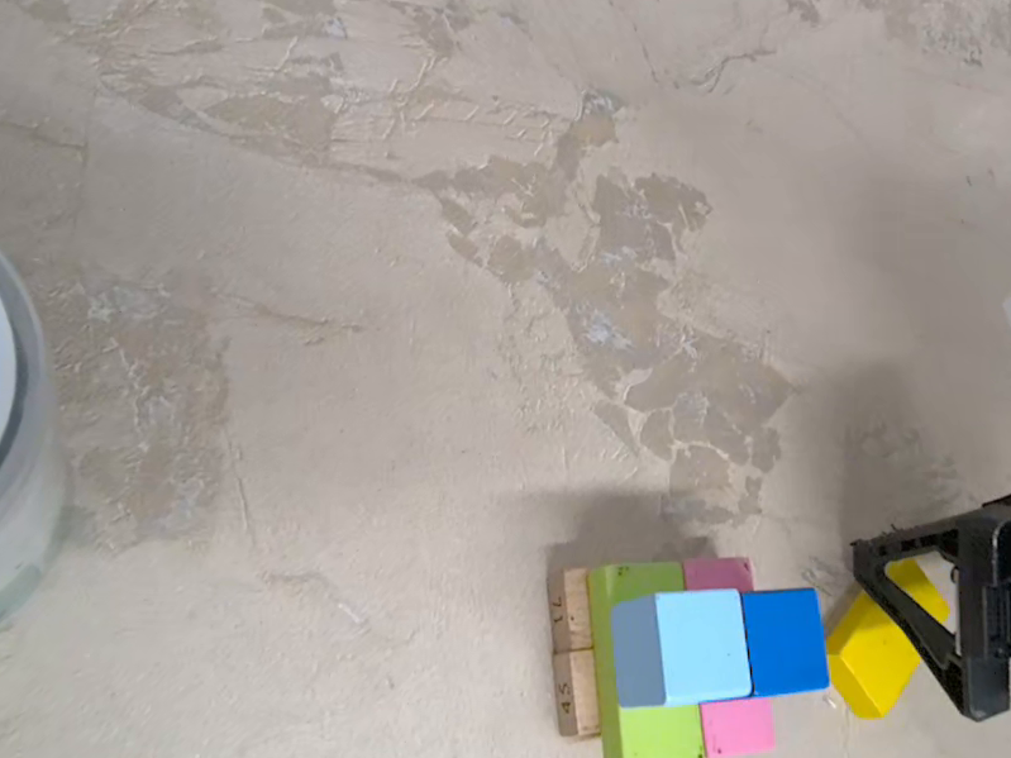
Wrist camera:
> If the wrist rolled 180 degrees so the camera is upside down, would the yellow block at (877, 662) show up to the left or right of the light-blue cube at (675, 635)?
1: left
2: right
1
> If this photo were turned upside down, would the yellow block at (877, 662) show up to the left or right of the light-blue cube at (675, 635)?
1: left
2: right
1
